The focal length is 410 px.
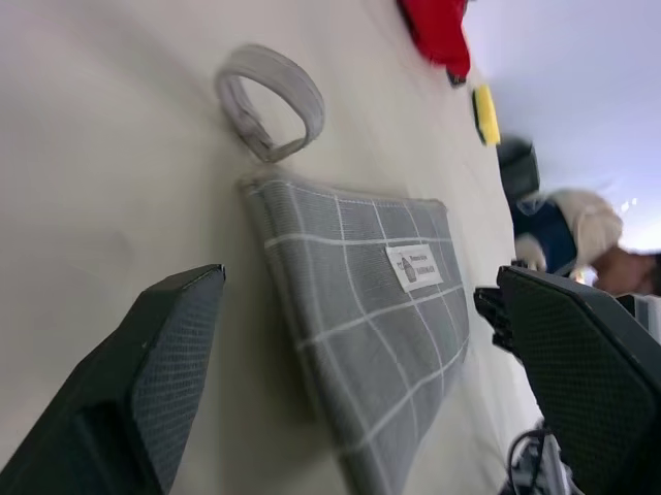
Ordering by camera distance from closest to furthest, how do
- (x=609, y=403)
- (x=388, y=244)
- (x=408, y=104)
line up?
(x=609, y=403) < (x=388, y=244) < (x=408, y=104)

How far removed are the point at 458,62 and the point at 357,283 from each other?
1.441 ft

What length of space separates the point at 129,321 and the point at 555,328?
7.8 centimetres

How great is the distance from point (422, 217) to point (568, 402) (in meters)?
0.218

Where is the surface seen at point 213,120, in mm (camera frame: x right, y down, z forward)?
(-47, -51, 163)

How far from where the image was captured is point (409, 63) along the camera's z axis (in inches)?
17.11

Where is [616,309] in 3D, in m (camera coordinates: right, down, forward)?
(0.051, 0.011, 0.071)

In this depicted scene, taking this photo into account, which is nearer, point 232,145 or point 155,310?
point 155,310

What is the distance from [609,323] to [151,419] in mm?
76

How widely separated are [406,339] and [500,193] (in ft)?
2.069

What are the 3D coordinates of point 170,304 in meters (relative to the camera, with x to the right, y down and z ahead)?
(-0.028, 0.010, 0.072)

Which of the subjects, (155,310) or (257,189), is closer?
(155,310)

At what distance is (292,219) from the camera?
148mm

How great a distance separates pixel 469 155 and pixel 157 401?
60.2 centimetres

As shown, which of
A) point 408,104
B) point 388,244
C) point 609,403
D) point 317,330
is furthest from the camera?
point 408,104

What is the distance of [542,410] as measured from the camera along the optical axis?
3.22 inches

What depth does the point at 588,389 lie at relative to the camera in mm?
68

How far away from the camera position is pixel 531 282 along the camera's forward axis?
0.290 feet

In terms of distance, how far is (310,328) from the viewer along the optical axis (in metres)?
0.137

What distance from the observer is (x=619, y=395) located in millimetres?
62

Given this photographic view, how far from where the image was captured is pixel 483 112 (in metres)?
0.678

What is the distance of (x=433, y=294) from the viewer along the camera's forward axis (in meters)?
0.253

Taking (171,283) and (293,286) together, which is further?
(293,286)
